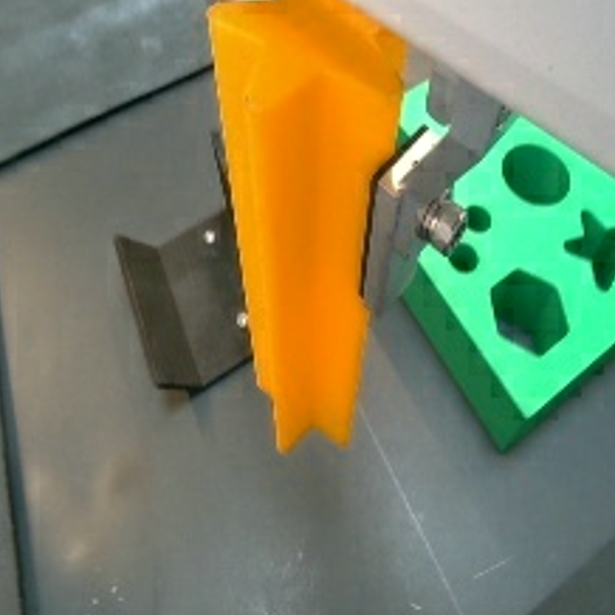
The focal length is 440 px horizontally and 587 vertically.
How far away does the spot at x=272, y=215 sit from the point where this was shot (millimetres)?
130 mm
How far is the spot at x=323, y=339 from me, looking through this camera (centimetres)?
18 cm
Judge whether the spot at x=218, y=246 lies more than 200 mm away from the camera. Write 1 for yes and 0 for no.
1
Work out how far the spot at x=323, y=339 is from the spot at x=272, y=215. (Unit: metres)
0.06 m
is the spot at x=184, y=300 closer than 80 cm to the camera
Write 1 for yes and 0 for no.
1
